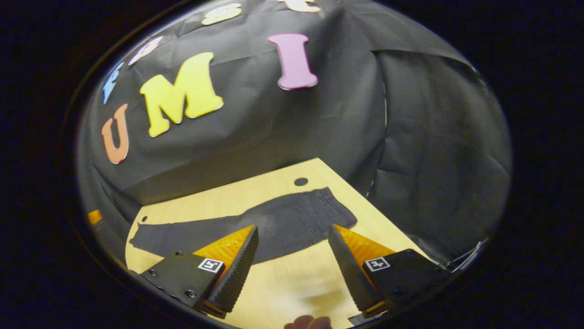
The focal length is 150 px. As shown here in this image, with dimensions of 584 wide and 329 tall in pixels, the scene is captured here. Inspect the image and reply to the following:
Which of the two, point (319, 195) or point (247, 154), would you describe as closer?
point (319, 195)

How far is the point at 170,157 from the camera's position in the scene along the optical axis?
0.446 m

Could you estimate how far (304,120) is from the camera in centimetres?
56.0

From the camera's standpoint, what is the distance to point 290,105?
1.666 ft

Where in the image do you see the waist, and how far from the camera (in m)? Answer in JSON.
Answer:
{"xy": [339, 207], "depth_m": 0.364}

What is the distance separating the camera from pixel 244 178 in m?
0.612

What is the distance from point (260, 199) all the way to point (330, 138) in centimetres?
42.2

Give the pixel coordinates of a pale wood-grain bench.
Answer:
(292, 283)

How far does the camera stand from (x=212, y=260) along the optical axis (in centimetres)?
6.5

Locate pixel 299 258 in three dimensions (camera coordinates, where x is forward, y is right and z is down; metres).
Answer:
(0.261, 0.015, 0.221)

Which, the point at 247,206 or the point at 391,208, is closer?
the point at 247,206

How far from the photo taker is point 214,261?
0.064 meters

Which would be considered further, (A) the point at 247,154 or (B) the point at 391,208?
(B) the point at 391,208

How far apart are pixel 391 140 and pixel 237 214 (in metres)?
0.829

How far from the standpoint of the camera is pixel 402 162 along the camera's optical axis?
653 millimetres

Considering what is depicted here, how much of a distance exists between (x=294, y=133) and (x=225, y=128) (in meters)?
0.272

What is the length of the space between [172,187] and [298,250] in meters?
0.637

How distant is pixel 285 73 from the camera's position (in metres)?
0.435

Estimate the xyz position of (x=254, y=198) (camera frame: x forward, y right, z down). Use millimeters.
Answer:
(485, -132, 119)
